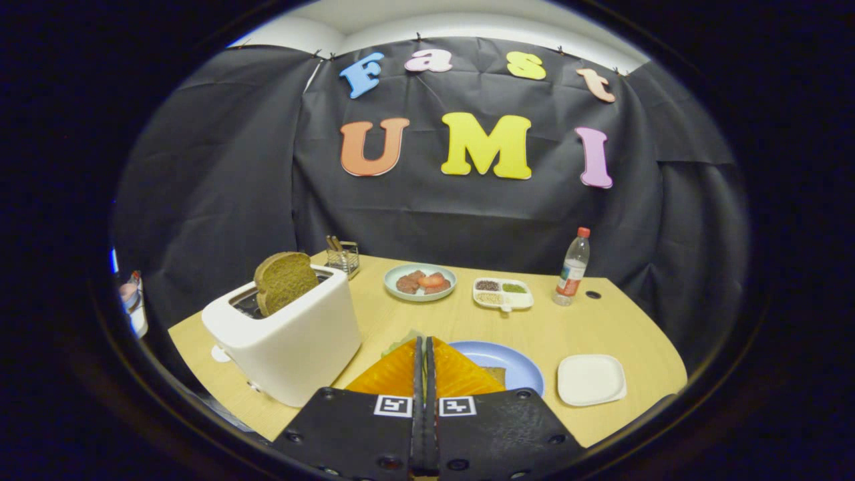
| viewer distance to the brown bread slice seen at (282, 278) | 0.209 m |
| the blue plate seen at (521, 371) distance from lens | 0.257 m |
